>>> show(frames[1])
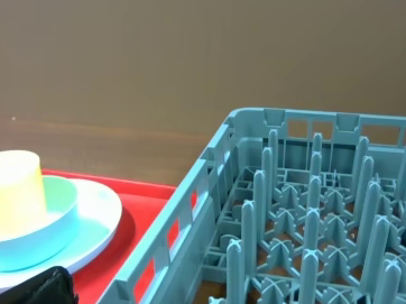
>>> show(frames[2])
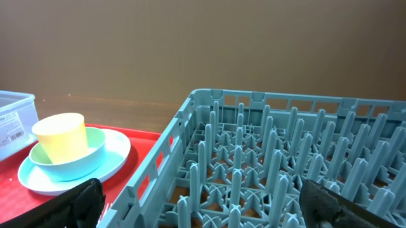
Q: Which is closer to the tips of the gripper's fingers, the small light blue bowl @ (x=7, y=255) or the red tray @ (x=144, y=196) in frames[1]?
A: The small light blue bowl.
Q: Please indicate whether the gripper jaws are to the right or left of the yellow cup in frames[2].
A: Right.
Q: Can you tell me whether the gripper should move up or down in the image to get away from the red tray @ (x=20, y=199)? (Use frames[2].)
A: Up.
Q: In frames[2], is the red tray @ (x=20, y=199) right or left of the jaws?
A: Left.
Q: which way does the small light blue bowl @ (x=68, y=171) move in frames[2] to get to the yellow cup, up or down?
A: Up.
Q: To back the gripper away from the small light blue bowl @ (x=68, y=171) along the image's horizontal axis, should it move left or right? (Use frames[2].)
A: Right.
